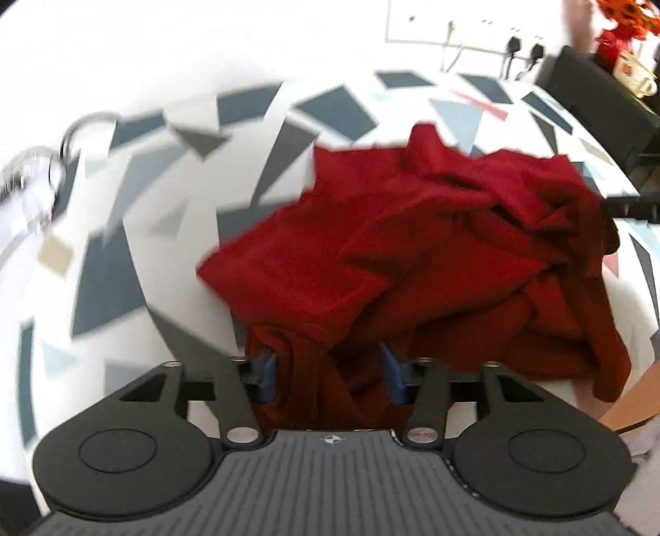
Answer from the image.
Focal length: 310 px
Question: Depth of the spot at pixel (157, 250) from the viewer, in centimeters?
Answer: 26.1 cm.

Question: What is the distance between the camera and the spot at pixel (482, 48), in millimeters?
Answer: 439 mm.

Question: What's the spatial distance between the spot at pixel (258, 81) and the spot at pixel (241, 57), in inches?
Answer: 2.1 in.

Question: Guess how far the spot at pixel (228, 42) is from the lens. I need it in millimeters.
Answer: 350 mm.

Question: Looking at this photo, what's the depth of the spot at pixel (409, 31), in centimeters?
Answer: 40.0 cm.

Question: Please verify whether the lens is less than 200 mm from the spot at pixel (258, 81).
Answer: No.

